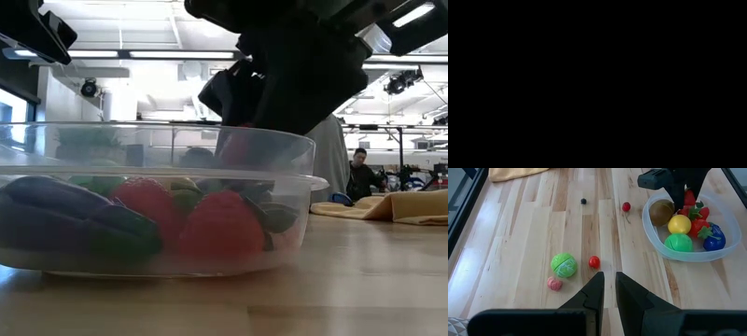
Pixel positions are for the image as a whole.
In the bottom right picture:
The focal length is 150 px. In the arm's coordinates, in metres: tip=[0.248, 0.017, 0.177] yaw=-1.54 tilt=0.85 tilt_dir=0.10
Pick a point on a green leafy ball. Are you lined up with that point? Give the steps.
Green leafy ball: pixel (563, 265)
Where the gripper would land if it went straight down: (613, 313)
Offset right in the picture ≈ -0.088 m
Offset up in the picture ≈ 0.079 m
Picture right, in the arm's axes = (cos(yaw), sin(yaw)) = (cos(-1.54), sin(-1.54)) = (0.031, -1.000)
Picture up, in the arm's axes = (-sin(yaw), cos(yaw)) = (1.000, 0.031)
Move = offset right · picture right + offset up · picture up = -0.088 · (0.031, -1.000) + 0.079 · (1.000, 0.031) = (0.076, 0.090) m
Target = tip + move = (0.248, 0.017) + (0.076, 0.090) = (0.324, 0.107) m
Distance to move = √(0.076² + 0.090²) = 0.118 m
Lined up (within 0.02 m)? 0.118 ≥ 0.02, so no
